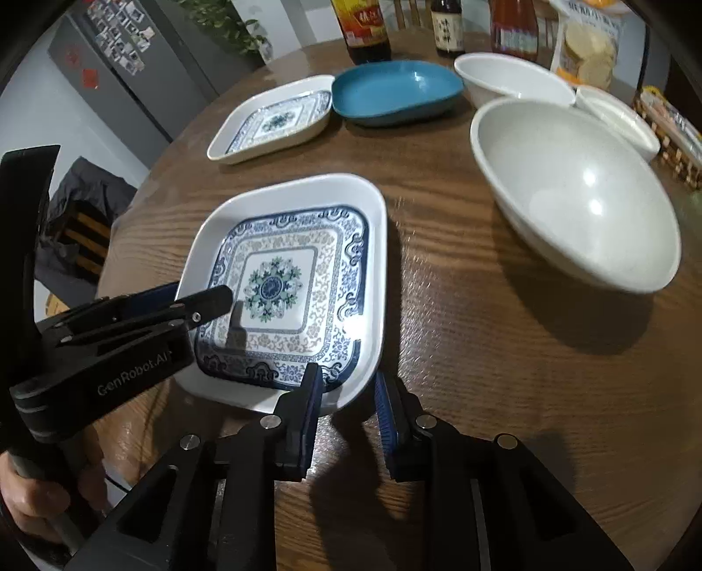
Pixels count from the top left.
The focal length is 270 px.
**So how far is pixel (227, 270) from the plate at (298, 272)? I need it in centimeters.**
6 cm

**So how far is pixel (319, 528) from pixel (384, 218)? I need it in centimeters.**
18 cm

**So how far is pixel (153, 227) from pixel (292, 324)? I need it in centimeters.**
25 cm

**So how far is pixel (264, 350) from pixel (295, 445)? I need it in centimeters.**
9 cm

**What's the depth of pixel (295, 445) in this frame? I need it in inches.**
3 in

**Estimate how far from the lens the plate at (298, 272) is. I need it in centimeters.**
16 cm

